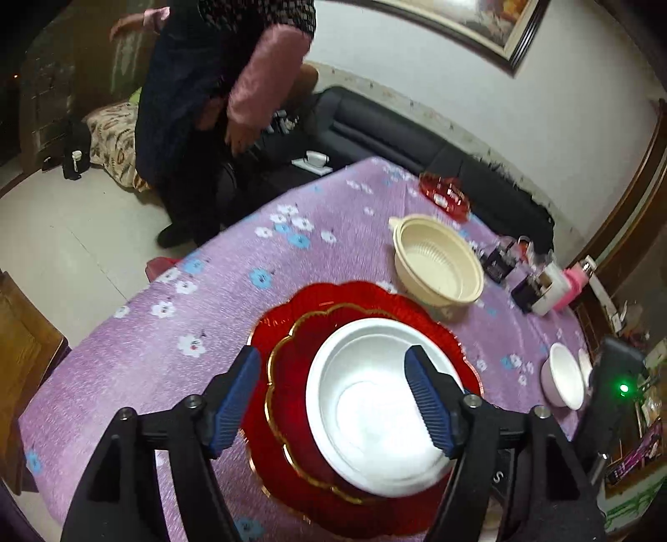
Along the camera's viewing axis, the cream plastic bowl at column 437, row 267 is 37 cm out.
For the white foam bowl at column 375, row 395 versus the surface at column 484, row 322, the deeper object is the surface at column 484, row 322.
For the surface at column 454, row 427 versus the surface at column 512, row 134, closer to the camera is the surface at column 454, row 427.
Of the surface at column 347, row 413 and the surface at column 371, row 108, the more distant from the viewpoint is the surface at column 371, row 108.
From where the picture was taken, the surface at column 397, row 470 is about 13 cm away.
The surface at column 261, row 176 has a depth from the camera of 107 cm.
